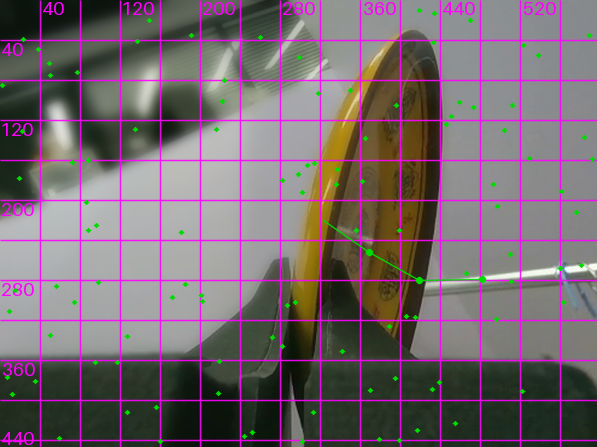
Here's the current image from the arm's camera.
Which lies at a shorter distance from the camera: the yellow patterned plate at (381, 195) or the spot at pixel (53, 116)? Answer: The yellow patterned plate at (381, 195)
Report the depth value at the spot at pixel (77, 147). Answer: 2.41 metres
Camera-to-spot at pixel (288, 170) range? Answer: 0.91 metres
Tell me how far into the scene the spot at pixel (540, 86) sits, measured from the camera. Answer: 0.59 metres
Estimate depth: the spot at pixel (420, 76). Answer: 0.18 metres
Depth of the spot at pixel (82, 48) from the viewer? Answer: 2.48 metres
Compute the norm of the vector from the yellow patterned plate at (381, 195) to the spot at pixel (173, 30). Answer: 2.82 metres
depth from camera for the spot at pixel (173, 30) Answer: 2.69 metres
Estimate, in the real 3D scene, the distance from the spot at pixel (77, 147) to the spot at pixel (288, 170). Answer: 1.87 metres
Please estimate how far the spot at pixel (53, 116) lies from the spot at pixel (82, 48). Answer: 0.39 metres
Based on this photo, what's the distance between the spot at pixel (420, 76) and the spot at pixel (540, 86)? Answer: 0.51 metres
